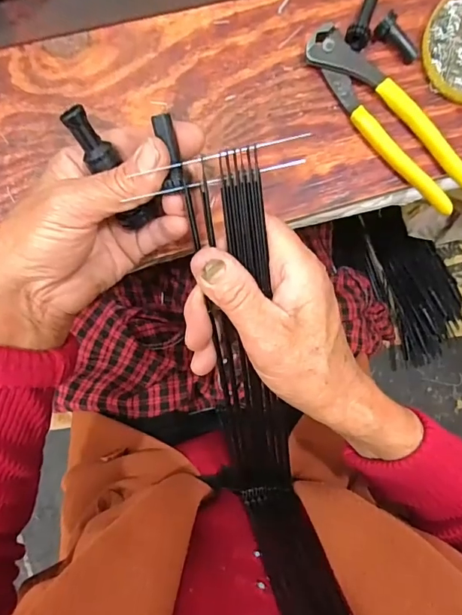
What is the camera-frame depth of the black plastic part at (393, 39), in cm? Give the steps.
Edges: (378, 21), (417, 58)
Real size across the line of sight: about 4.1 cm
Size in pixels = sqrt((417 - 378)^2 + (58 - 21)^2) = 54 px
Focal length: about 450 px
Depth = focal length * real size / size in pixels = 450 * 4.1 / 54 = 34.2 cm
